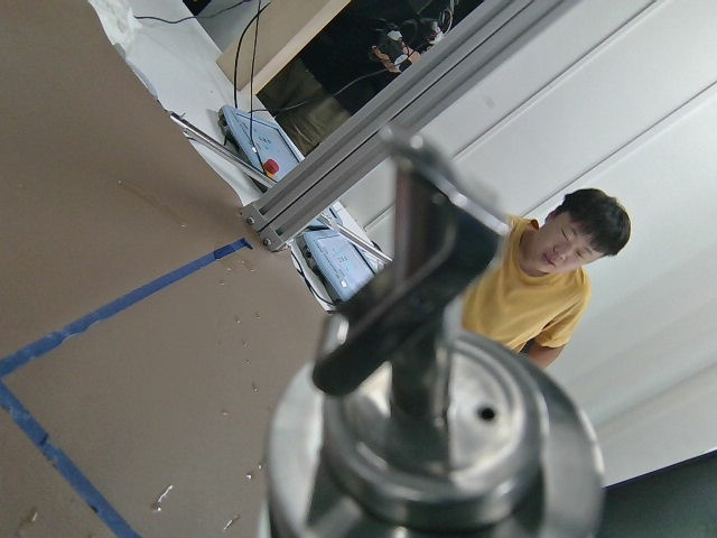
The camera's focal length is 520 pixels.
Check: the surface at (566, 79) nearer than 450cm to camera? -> yes
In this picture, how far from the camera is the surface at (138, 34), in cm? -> 98.7
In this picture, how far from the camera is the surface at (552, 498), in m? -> 0.149
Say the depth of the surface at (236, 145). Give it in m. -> 1.028
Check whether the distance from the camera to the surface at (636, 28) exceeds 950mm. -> yes
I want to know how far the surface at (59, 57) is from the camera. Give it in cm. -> 54.6
